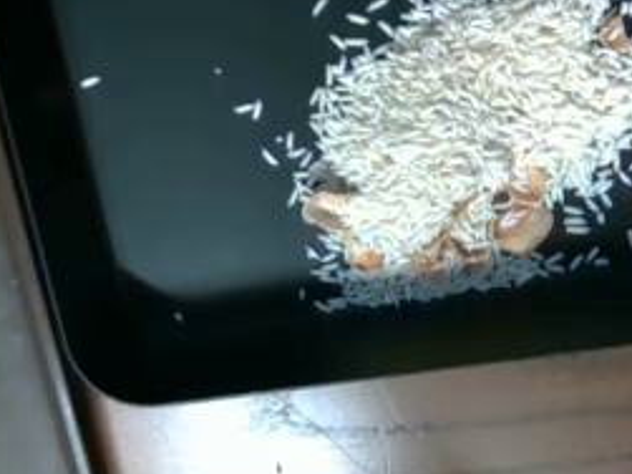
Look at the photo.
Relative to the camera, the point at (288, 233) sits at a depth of 28.5 centimetres.
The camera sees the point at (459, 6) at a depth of 26.4 centimetres.
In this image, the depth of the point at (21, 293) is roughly 29.3 centimetres.
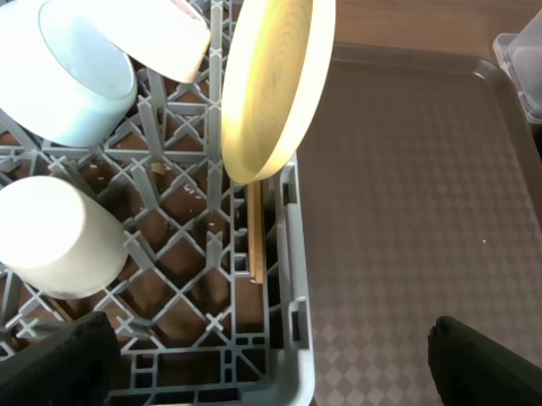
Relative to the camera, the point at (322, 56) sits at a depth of 21.0 centimetres.
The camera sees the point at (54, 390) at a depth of 7.3 centimetres.
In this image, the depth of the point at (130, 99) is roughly 30.4 centimetres.
